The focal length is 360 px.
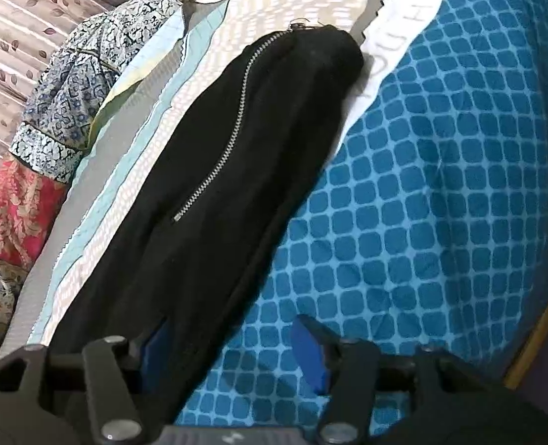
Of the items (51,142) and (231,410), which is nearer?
(231,410)

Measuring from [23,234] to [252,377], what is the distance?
28.72 inches

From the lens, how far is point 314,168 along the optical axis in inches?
7.25

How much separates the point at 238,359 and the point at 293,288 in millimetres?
43

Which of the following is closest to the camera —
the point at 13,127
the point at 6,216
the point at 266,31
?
the point at 266,31

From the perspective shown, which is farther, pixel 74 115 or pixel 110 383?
pixel 74 115

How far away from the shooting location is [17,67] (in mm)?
1036

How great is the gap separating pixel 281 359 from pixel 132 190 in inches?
11.89

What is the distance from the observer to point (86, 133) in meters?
0.70

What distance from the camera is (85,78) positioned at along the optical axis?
0.68 m

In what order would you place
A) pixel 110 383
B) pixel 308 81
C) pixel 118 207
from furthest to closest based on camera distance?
pixel 118 207, pixel 308 81, pixel 110 383

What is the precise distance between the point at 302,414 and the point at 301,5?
303 millimetres

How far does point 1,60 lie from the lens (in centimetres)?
98.8

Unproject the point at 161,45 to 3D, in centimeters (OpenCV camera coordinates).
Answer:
(-19.2, -32.1, 59.3)

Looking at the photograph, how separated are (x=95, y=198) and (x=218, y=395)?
0.45 metres

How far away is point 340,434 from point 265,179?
0.14 meters

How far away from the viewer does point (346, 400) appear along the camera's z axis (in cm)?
6.7

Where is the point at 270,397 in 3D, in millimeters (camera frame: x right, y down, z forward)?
(0, 74, 146)

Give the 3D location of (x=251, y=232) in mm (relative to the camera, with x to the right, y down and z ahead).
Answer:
(-11, 5, 183)

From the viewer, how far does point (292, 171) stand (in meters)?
0.19

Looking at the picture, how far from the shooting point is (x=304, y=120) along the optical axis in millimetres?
186

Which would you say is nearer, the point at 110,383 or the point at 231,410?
the point at 110,383

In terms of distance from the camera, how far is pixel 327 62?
0.19 metres
